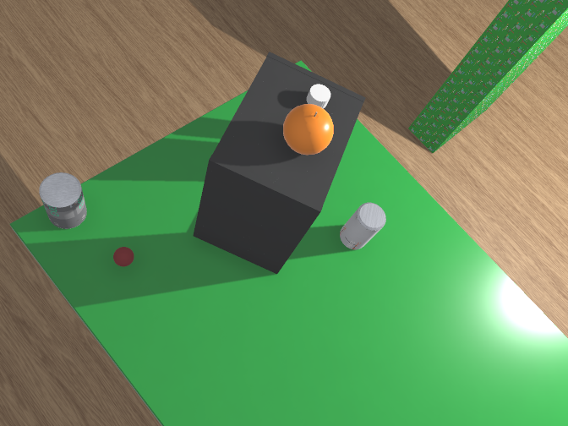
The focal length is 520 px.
- farther item, the can at pixel (363, 226) vs the cap at pixel (319, 95): the can
- farther item, the spot at (82, 164) vs the ball at pixel (123, 256): the spot at (82, 164)
- farther item, the spot at (538, 115) vs the spot at (259, 238): the spot at (538, 115)
- farther item, the spot at (206, 253) vs the spot at (526, 250): the spot at (526, 250)
- farther item, the spot at (175, 42) vs the spot at (226, 359): the spot at (175, 42)
